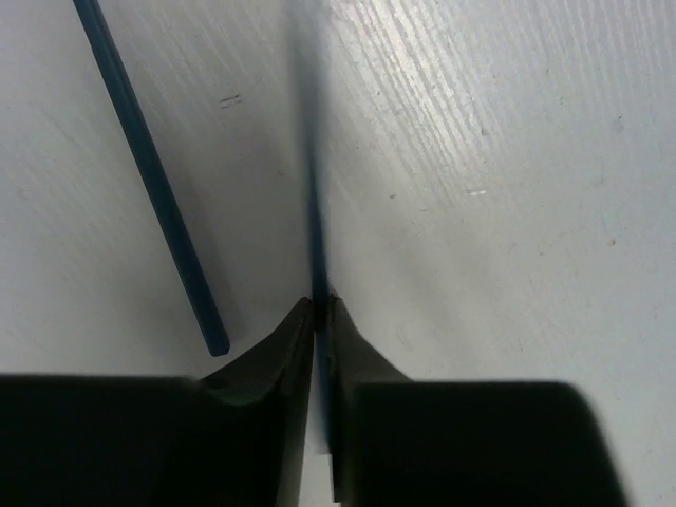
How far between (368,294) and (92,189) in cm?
9.7

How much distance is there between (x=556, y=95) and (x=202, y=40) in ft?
0.349

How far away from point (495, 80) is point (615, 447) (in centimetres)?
17.4

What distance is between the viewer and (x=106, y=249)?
0.137m

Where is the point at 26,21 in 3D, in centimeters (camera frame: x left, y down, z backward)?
(8.4, -6.4, -11.0)

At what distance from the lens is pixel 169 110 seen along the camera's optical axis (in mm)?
121

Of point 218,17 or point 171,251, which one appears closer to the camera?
point 218,17

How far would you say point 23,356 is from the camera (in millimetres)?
151

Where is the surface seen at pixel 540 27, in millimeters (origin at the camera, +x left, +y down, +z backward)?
(-58, -67, -118)

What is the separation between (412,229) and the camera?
14.0cm

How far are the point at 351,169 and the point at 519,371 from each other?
4.24 inches

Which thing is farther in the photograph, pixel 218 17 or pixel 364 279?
pixel 364 279

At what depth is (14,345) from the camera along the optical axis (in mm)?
149

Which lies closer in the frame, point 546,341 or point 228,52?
point 228,52

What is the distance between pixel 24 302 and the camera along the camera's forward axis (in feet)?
0.468

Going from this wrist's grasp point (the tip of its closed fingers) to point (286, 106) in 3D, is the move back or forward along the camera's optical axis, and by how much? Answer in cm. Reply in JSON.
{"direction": "back", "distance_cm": 2.7}

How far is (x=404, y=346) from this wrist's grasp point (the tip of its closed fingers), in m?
0.037

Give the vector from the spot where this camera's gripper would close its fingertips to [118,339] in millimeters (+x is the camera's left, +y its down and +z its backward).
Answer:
(74, 13, -1)

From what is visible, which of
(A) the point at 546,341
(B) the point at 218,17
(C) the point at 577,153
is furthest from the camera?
(A) the point at 546,341

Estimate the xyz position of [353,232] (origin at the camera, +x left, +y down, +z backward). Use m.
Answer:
(-0.005, -0.009, -0.140)

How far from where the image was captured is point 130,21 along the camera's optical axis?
11.2cm

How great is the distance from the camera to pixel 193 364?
0.514 ft

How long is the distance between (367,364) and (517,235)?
0.086m

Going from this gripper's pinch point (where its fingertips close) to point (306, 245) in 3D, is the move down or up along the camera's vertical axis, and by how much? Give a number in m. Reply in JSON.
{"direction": "up", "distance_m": 0.021}

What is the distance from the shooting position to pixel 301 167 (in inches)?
5.12

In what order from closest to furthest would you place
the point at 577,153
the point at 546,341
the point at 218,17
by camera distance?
the point at 218,17 → the point at 577,153 → the point at 546,341

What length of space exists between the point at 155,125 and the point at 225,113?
0.021m
